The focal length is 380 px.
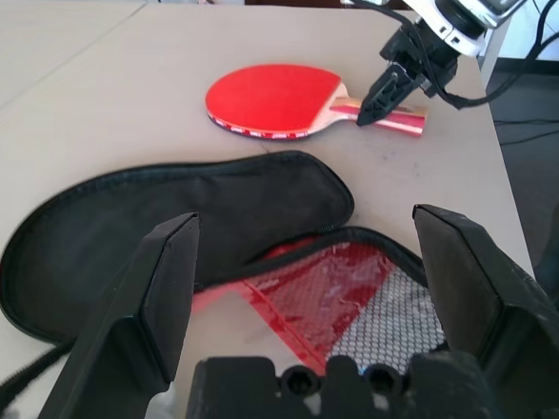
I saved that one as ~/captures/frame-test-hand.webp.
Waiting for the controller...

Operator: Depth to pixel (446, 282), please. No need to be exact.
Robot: 100 millimeters.
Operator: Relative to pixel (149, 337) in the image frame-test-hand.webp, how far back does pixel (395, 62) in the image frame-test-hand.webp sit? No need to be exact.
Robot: Roughly 302 millimeters.
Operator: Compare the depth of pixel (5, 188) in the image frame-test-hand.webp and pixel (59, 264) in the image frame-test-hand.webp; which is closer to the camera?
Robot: I'd say pixel (59, 264) in the image frame-test-hand.webp.
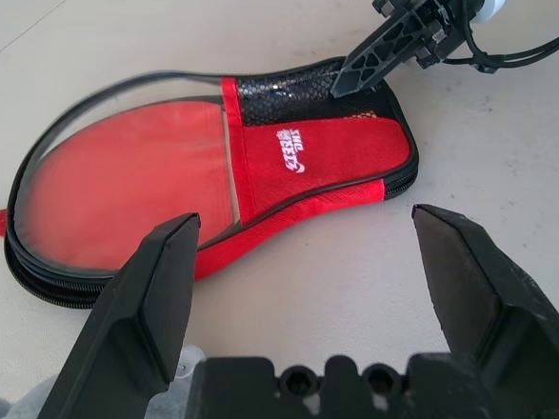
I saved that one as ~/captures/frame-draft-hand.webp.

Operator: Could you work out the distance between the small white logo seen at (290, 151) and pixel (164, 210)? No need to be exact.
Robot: Around 101 millimeters, point to point.
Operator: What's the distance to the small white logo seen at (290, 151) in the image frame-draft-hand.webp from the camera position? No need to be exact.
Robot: Close to 281 millimeters.
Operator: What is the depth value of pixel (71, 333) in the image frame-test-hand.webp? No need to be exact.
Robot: It's 244 millimeters away.
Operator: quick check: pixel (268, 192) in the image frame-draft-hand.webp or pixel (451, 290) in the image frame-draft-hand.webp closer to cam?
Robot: Closer: pixel (451, 290) in the image frame-draft-hand.webp
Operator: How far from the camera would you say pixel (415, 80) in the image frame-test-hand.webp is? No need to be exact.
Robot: That's 382 millimeters.
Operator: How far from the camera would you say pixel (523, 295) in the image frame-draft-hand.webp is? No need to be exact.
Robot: 78 millimeters from the camera.
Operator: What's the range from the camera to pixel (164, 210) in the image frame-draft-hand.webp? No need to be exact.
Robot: Depth: 264 millimeters.
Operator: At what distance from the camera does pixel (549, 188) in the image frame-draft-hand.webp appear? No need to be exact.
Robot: Roughly 261 millimeters from the viewpoint.
